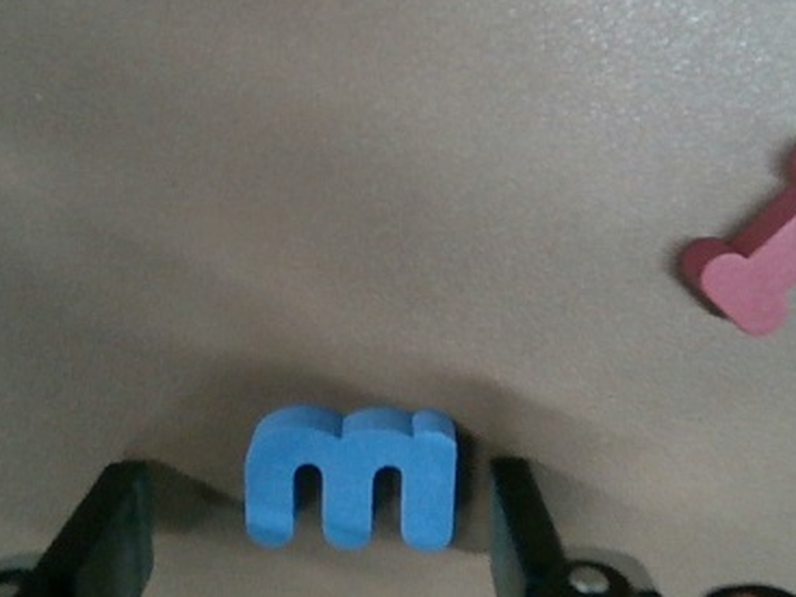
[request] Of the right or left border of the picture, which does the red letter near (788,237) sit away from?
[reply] left
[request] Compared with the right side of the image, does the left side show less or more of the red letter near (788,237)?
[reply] less
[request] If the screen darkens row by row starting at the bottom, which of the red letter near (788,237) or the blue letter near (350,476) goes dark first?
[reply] the blue letter
